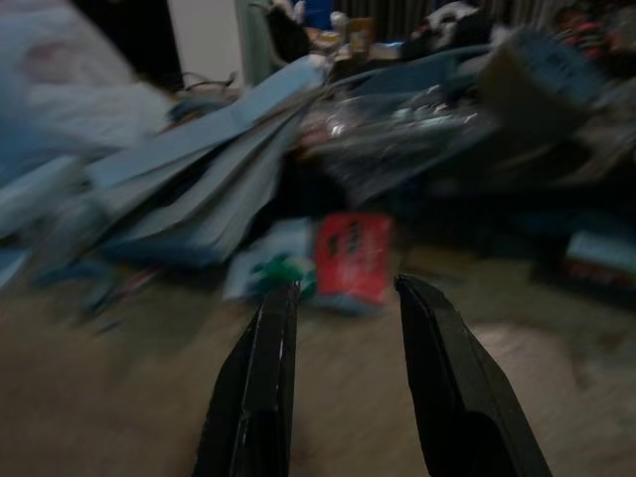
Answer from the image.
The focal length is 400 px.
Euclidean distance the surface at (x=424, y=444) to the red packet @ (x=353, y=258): 0.145 m
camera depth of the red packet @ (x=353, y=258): 0.222 m
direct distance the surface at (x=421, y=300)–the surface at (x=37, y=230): 0.265 m
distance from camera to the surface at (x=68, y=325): 0.198 m
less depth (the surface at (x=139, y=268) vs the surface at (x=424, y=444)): The surface at (x=424, y=444)
